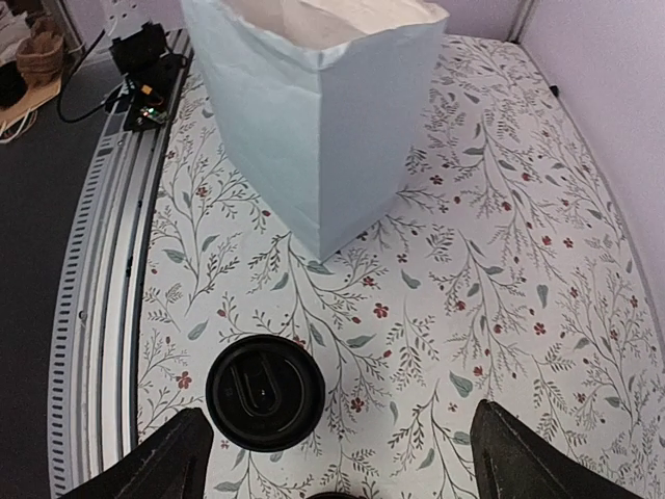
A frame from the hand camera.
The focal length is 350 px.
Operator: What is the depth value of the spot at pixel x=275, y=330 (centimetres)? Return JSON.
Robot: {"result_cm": 36.7}
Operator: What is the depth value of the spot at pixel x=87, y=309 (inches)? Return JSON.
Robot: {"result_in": 14.2}
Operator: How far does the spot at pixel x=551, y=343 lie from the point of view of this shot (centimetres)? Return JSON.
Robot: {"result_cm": 36.4}
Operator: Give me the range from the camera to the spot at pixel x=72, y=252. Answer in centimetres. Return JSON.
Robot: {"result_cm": 39.4}
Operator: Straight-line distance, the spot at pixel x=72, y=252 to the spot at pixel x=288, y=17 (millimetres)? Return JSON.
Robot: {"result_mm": 406}
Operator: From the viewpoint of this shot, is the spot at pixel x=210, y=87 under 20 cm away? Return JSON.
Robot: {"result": false}
